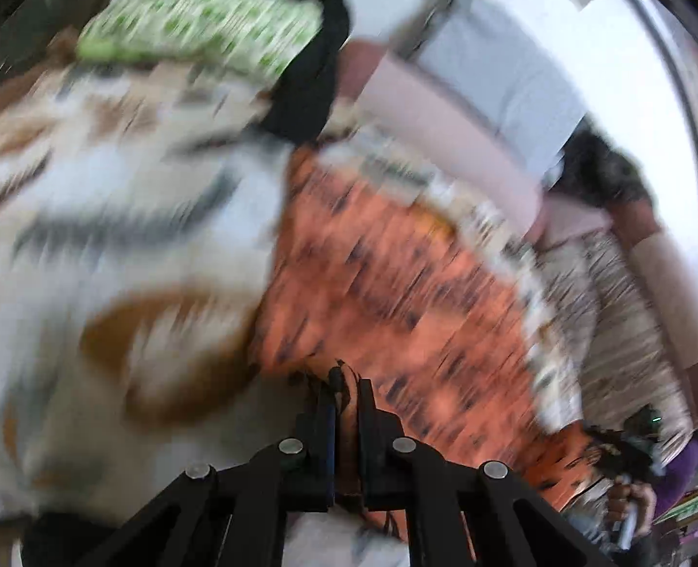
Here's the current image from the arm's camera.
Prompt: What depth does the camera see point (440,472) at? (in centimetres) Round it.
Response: 6

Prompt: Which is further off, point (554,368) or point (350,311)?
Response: point (554,368)

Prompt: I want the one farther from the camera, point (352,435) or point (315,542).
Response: point (315,542)

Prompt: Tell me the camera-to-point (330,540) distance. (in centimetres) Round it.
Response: 17

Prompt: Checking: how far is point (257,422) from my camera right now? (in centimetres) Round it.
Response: 19

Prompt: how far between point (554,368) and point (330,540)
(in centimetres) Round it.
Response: 57

